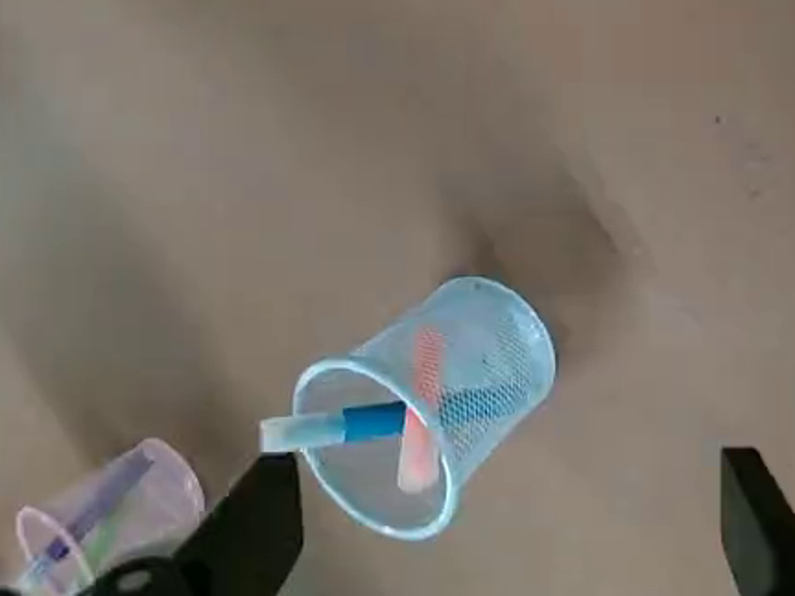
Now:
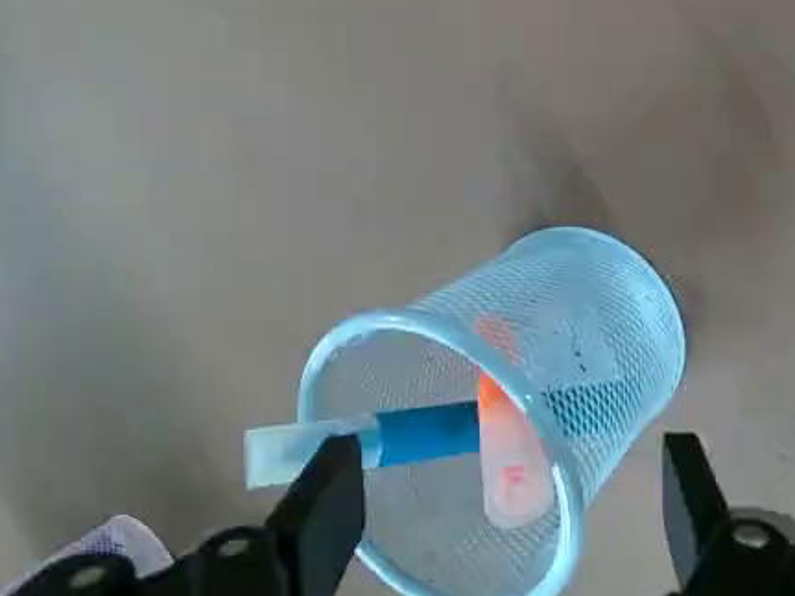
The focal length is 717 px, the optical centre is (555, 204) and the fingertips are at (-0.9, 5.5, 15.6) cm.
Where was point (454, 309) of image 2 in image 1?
[390, 354]
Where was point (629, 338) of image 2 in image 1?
[519, 357]
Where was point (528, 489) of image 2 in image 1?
[424, 472]
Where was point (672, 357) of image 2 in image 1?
[546, 371]
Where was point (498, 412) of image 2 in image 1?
[413, 422]
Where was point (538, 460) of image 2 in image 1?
[432, 455]
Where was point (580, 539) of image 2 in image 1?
[458, 500]
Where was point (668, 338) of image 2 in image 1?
[544, 360]
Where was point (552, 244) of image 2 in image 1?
[463, 293]
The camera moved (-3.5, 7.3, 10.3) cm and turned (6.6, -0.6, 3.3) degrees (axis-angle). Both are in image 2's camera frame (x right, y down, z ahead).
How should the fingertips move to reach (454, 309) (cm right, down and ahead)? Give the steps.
In image 1: (390, 354)
Lens distortion: small
Without the rotation = (390, 354) rotated by (-6.6, 0.6, -3.3) degrees = (404, 452)
Shift in y = 452 - 309 = 143 px
Pixels from centre = 452 - 204 = 248 px
Depth = (focal length · move down - pixels from centre · move ahead) / shift = (717 · 7.3 - 248 · 10.3) / 143 = (5234.1 - 2554.4) / 143 = 2679.7 / 143 = 18.7 cm
Right of the camera = (x - centre x) · depth / focal length = (454 - 555) · 18.7 / 717 = -2.6 cm
Down from the camera = (y - centre y) · depth / focal length = (309 - 204) · 18.7 / 717 = 2.7 cm
From the fingertips = (right, down, depth) - fingertips = (-2.6, 2.7, 18.7) - (-0.9, 5.5, 15.6) = (-1.7, -2.8, 3.1) cm
Would closing now pinch that exact spot? no
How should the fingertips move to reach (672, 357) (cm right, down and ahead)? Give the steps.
In image 1: (546, 371)
Lens distortion: small
Without the rotation = (546, 371) rotated by (-6.6, 0.6, -3.3) degrees = (566, 461)
Shift in x = 566 - 672 = -106 px
Pixels from centre = 566 - 555 = 11 px
Depth = (focal length · move right - pixels from centre · move ahead) / shift = (717 · (-3.5) - 11 · 10.3) / (-106) = (-2509.5 - 113.3) / (-106) = -2622.8 / (-106) = 24.7 cm
Right of the camera = (x - centre x) · depth / focal length = (672 - 555) · 24.7 / 717 = 4.0 cm
Down from the camera = (y - centre y) · depth / focal length = (357 - 204) · 24.7 / 717 = 5.3 cm
From the fingertips = (right, down, depth) - fingertips = (4.0, 5.3, 24.7) - (-0.9, 5.5, 15.6) = (4.9, -0.2, 9.1) cm
Would closing now pinch that exact spot? no
